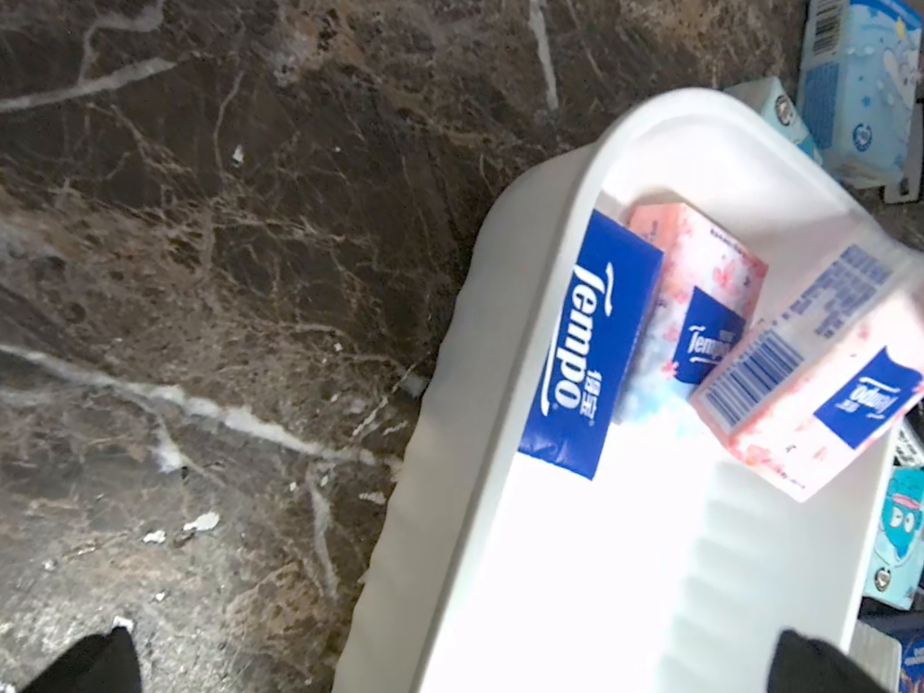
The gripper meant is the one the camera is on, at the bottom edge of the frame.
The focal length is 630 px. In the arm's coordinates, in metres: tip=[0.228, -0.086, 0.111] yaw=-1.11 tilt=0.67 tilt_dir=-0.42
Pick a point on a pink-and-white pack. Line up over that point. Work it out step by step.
Pink-and-white pack: at (846, 350)
Where the gripper would land: (289, 484)
Offset right in the image ≈ 0.140 m
Offset up in the image ≈ 0.034 m
Image right, in the arm's axes = (cos(yaw), sin(yaw)) = (cos(-1.11), sin(-1.11)) = (0.445, -0.896)
Image up, in the arm's axes = (-sin(yaw), cos(yaw)) = (0.896, 0.445)
Move = offset right · image right + offset up · image up = 0.140 · (0.445, -0.896) + 0.034 · (0.896, 0.445) = (0.093, -0.110) m
Goal = tip + move = (0.228, -0.086) + (0.093, -0.110) = (0.321, -0.196) m
Distance to move = √(0.093² + (-0.110)²) = 0.144 m
Lined up to begin with (within 0.02 m)? 0.144 ≥ 0.02, so no
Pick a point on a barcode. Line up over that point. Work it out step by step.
Barcode: at (765, 366)
Where the gripper would land: (289, 484)
Offset right in the image ≈ 0.132 m
Offset up in the image ≈ 0.028 m
Image right, in the arm's axes = (cos(yaw), sin(yaw)) = (cos(-1.11), sin(-1.11)) = (0.445, -0.896)
Image up, in the arm's axes = (-sin(yaw), cos(yaw)) = (0.896, 0.445)
Move = offset right · image right + offset up · image up = 0.132 · (0.445, -0.896) + 0.028 · (0.896, 0.445) = (0.084, -0.106) m
Goal = tip + move = (0.228, -0.086) + (0.084, -0.106) = (0.312, -0.192) m
Distance to move = √(0.084² + (-0.106)²) = 0.135 m
Lined up to begin with (within 0.02 m)? 0.135 ≥ 0.02, so no
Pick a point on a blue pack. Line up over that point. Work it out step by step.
Blue pack: at (610, 289)
Where the gripper would land: (289, 484)
Offset right in the image ≈ 0.083 m
Offset up in the image ≈ 0.051 m
Image right, in the arm's axes = (cos(yaw), sin(yaw)) = (cos(-1.11), sin(-1.11)) = (0.445, -0.896)
Image up, in the arm's axes = (-sin(yaw), cos(yaw)) = (0.896, 0.445)
Move = offset right · image right + offset up · image up = 0.083 · (0.445, -0.896) + 0.051 · (0.896, 0.445) = (0.083, -0.052) m
Goal = tip + move = (0.228, -0.086) + (0.083, -0.052) = (0.311, -0.138) m
Distance to move = √(0.083² + (-0.052)²) = 0.098 m
Lined up to begin with (within 0.02 m)? 0.098 ≥ 0.02, so no
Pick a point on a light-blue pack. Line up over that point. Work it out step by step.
Light-blue pack: at (865, 30)
Where the gripper would land: (289, 484)
Offset right in the image ≈ 0.235 m
Offset up in the image ≈ 0.150 m
Image right, in the arm's axes = (cos(yaw), sin(yaw)) = (cos(-1.11), sin(-1.11)) = (0.445, -0.896)
Image up, in the arm's axes = (-sin(yaw), cos(yaw)) = (0.896, 0.445)
Move = offset right · image right + offset up · image up = 0.235 · (0.445, -0.896) + 0.150 · (0.896, 0.445) = (0.239, -0.144) m
Goal = tip + move = (0.228, -0.086) + (0.239, -0.144) = (0.467, -0.230) m
Distance to move = √(0.239² + (-0.144)²) = 0.279 m
Lined up to begin with (within 0.02 m)? 0.279 ≥ 0.02, so no
